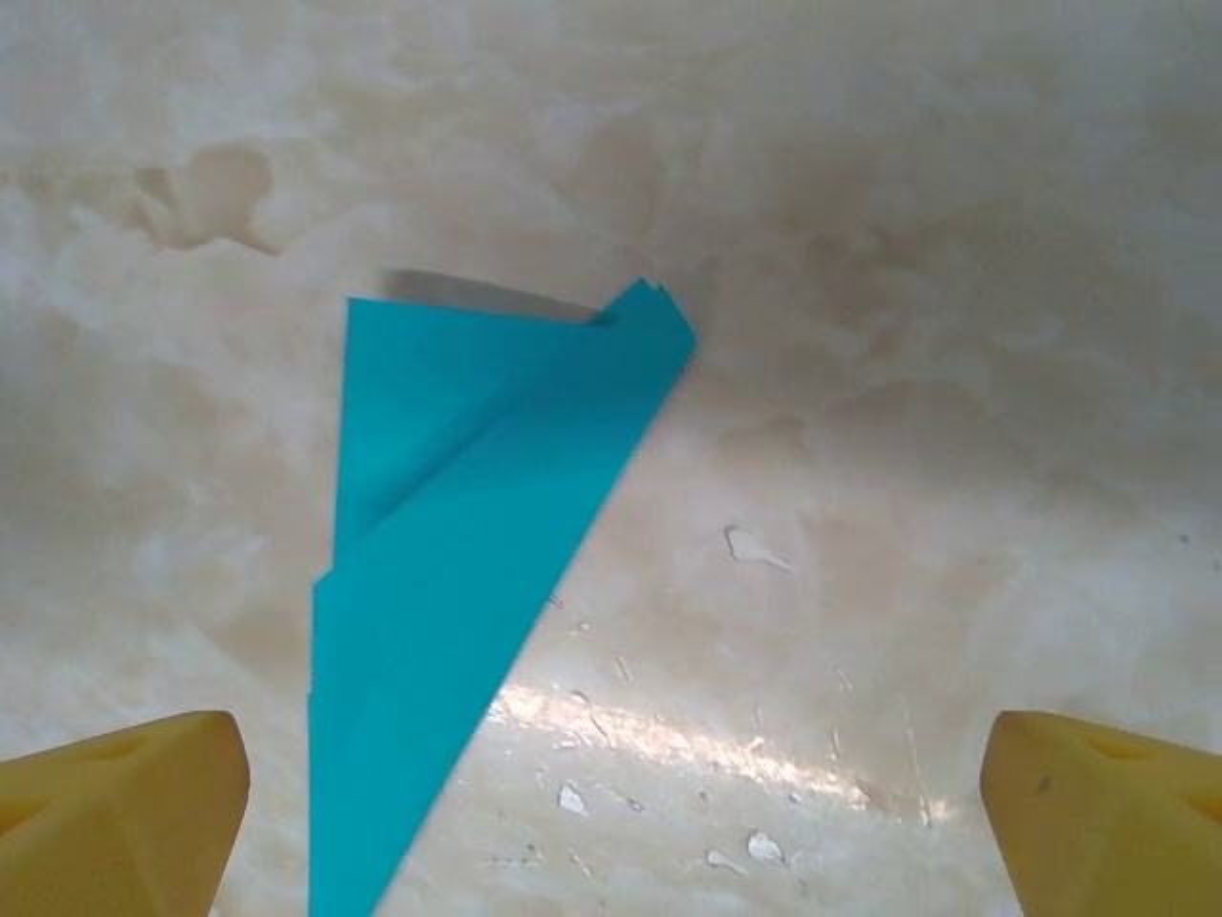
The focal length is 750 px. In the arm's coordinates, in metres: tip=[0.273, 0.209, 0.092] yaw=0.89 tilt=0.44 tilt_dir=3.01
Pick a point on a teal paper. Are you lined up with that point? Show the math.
Teal paper: pixel (489, 428)
Going straight down, the gripper lands at: (697, 590)
Error right in the picture ≈ -0.049 m
Error up in the picture ≈ 0.037 m
Picture right, in the arm's axes = (cos(yaw), sin(yaw)) = (cos(0.89), sin(0.89)) = (0.629, 0.777)
Picture up, in the arm's axes = (-sin(yaw), cos(yaw)) = (-0.777, 0.629)
Move = error right · picture right + error up · picture up = -0.049 · (0.629, 0.777) + 0.037 · (-0.777, 0.629) = (-0.060, -0.015) m
New position = tip + move = (0.273, 0.209) + (-0.060, -0.015) = (0.213, 0.194) m
Distance to move = √((-0.060)² + (-0.015)²) = 0.062 m
Lined up (within 0.02 m)? 0.062 ≥ 0.02, so no
